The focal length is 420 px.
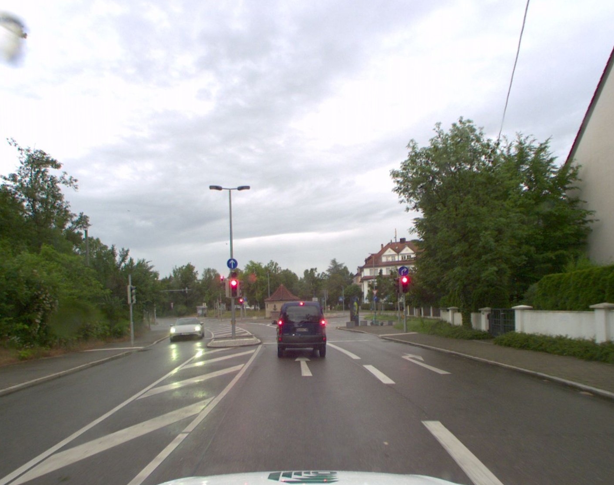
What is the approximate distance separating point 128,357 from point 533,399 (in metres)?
14.0

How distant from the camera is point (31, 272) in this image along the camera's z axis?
17.6 m

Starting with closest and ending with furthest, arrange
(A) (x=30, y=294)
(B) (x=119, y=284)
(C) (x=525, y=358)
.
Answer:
1. (C) (x=525, y=358)
2. (A) (x=30, y=294)
3. (B) (x=119, y=284)

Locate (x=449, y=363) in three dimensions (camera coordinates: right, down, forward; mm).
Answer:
(3979, 3365, 11527)

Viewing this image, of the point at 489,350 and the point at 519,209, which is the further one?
the point at 519,209

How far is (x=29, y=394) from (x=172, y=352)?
8371mm

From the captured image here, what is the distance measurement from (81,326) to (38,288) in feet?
15.4

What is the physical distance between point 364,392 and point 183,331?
19541 mm

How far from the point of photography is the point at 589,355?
1046 centimetres

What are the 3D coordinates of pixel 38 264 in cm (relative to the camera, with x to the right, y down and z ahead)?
(-1139, 97, 1762)

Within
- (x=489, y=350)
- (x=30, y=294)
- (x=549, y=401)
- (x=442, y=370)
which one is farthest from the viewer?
(x=30, y=294)

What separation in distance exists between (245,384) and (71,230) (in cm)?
7242

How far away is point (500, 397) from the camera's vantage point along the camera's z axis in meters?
6.92

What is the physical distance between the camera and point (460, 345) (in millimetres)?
15356

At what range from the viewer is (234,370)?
408 inches

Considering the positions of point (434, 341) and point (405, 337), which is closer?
point (434, 341)

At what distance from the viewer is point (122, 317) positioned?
3067cm

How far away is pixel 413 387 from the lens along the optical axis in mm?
7911

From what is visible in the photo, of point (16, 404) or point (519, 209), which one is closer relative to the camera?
point (16, 404)

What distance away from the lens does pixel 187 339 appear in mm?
24763

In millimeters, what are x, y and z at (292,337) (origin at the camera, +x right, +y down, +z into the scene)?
(-468, 3003, 13168)

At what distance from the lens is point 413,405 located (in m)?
6.33

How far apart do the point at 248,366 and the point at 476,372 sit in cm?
592
